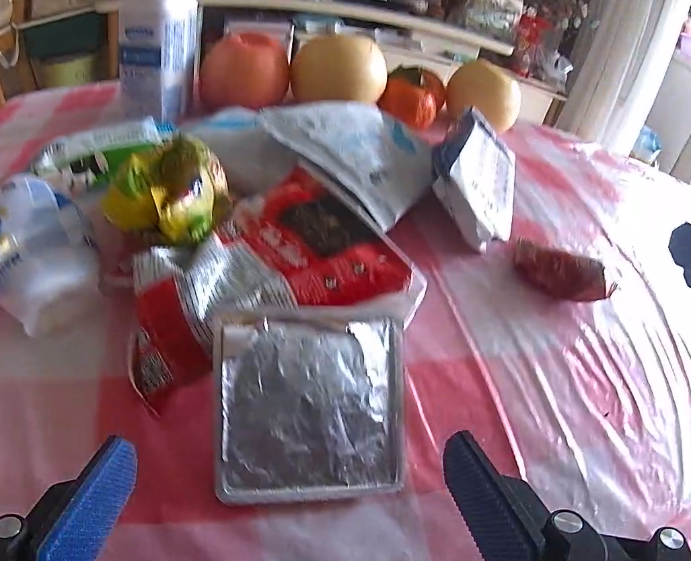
Depth estimate for pixel [246, 284], please. Tell me briefly. Relative to the camera, pixel [246, 284] sits at a depth of 0.144 m.
Depth estimate for pixel [277, 262], please. Tell me briefly. Relative to the camera, pixel [277, 262] sits at a depth of 0.153 m.
Depth estimate for pixel [289, 536], please. Tell me briefly. Relative to the camera, pixel [289, 536] sits at a depth of 0.112 m.
Depth estimate for pixel [575, 416], please. Tell me briefly. Relative to the camera, pixel [575, 416] sits at a depth of 0.172 m.
Depth estimate for pixel [378, 462], please. Tell me briefly. Relative to the camera, pixel [378, 462] sits at a depth of 0.128 m.
Depth estimate for pixel [305, 46], please. Tell me briefly. Relative to the camera, pixel [305, 46] sits at a depth of 0.300 m.
How far off is pixel [91, 227] from whoever took this picture? Tell me briefly. Seen from the camera, pixel [91, 227] lies at a depth of 0.168 m.
how far is it pixel [378, 462] to pixel [305, 46]
Tell me briefly. The segment joining pixel [378, 462] and pixel [305, 46] has a length of 0.309 m.
